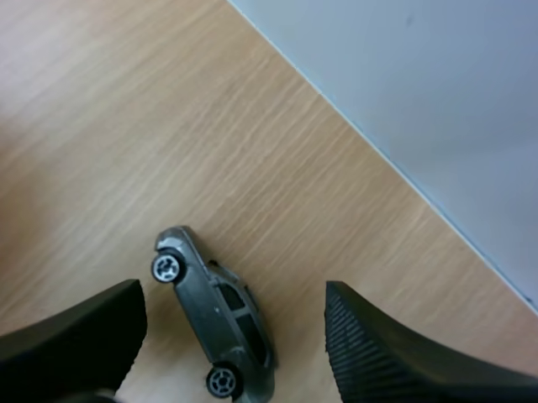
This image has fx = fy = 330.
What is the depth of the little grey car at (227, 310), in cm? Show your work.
True span ≈ 2.3 cm
Edges: (192, 327), (253, 298)
Apparent span = √((253 − 192)² + (327 − 298)²) = 68 px
Depth = focal length × true span ÷ apparent span = 330 × 2.3 ÷ 68 = 11.2 cm
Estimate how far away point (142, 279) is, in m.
0.13
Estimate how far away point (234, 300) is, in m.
0.12
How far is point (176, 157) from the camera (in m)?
0.13
